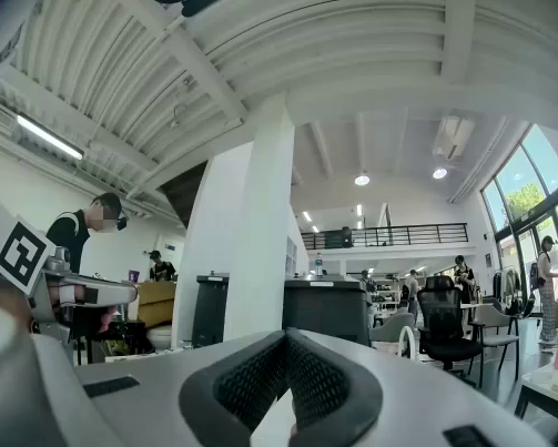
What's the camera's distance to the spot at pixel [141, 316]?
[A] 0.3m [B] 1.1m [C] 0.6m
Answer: [B] 1.1m
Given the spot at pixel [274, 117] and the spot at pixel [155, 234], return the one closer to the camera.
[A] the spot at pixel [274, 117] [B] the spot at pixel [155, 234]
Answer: [A] the spot at pixel [274, 117]
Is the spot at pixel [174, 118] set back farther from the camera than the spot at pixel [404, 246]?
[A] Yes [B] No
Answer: [B] No
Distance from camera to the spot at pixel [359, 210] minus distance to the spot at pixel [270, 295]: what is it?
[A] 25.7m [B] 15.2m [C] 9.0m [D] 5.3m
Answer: [D] 5.3m
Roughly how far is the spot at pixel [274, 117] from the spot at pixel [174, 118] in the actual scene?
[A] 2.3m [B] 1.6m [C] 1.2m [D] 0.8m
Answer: [C] 1.2m
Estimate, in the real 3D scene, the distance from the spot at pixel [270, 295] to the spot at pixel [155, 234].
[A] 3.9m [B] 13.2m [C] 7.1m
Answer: [A] 3.9m
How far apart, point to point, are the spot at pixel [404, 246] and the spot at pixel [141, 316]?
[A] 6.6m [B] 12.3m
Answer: [A] 6.6m
